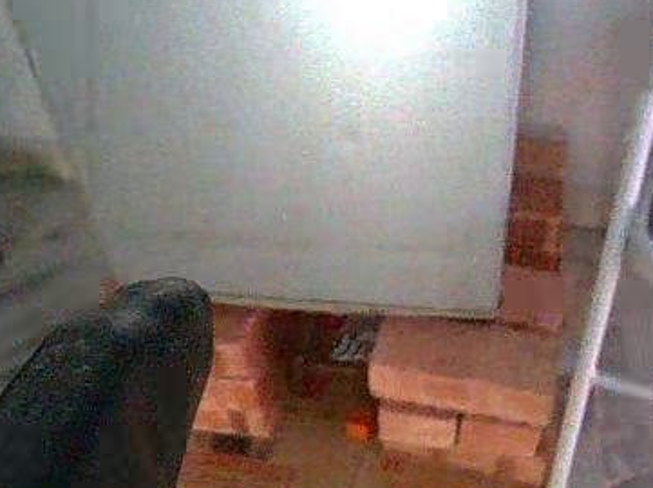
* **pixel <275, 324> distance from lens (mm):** 959
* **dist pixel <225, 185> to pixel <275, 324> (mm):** 266
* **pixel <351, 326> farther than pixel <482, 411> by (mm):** 269
